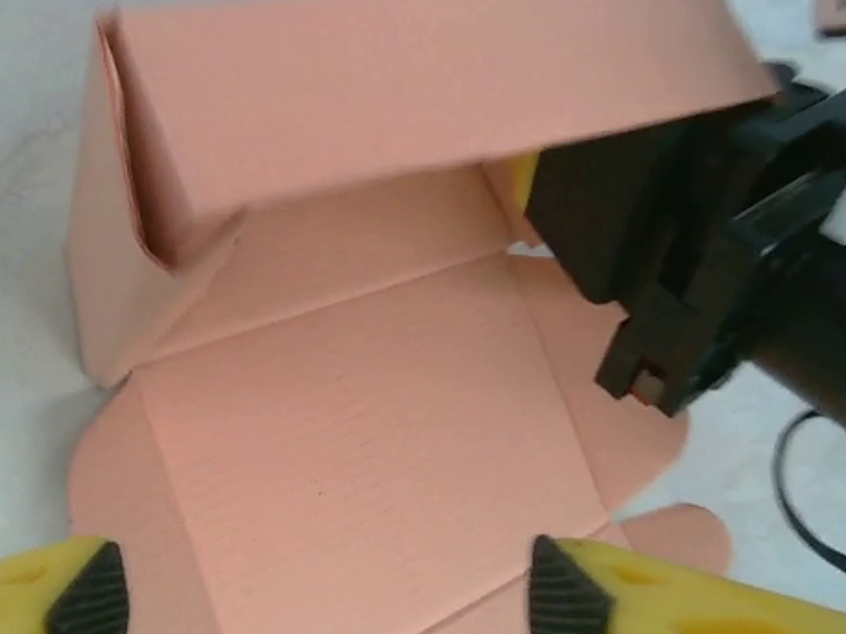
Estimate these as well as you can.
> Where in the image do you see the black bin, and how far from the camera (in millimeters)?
Can't see any black bin
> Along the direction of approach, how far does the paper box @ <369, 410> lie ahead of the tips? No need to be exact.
Approximately 122 mm
